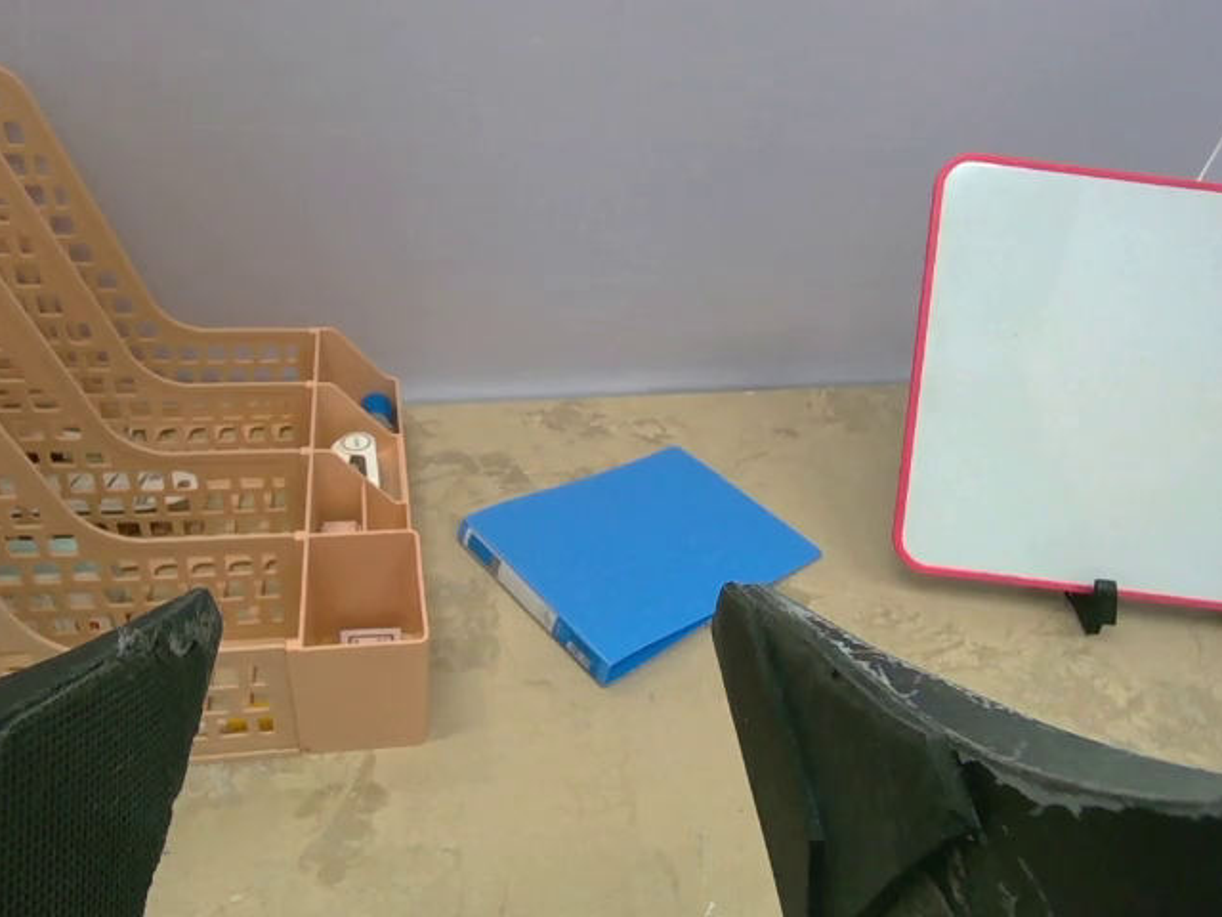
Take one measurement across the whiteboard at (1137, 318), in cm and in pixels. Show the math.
Physical span ≈ 28.2 cm
Edge pixels: (1106, 577), (1154, 178)
Apparent span = √((1154 − 1106)² + (577 − 178)²) = 402 px
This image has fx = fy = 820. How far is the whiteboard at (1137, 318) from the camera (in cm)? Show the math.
Depth = focal length × physical span ÷ apparent span = 820 × 28.2 ÷ 402 = 57.5 cm
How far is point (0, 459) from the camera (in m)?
0.400
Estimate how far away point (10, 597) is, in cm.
45.5
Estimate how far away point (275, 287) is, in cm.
65.2
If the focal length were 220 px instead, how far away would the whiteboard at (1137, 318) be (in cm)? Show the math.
Depth = focal length × physical span ÷ apparent span = 220 × 28.2 ÷ 402 = 15.4 cm
